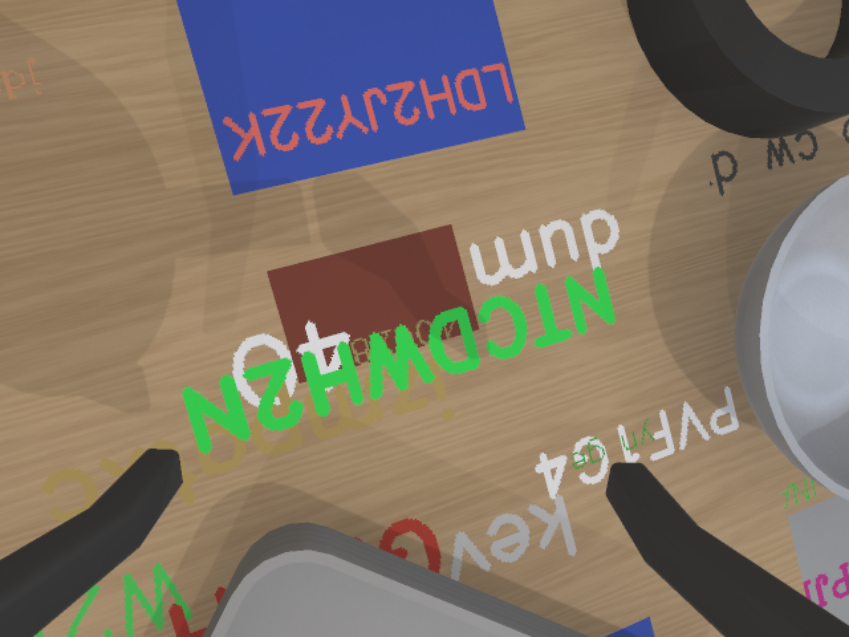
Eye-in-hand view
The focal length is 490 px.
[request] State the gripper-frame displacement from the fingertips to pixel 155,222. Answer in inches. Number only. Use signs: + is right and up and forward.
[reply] (-2.7, +2.2, +1.6)
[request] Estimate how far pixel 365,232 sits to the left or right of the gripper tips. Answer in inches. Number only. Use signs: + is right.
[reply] -0.4
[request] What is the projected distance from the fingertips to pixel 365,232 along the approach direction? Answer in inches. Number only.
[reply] 2.0
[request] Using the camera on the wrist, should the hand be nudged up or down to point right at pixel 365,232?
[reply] up
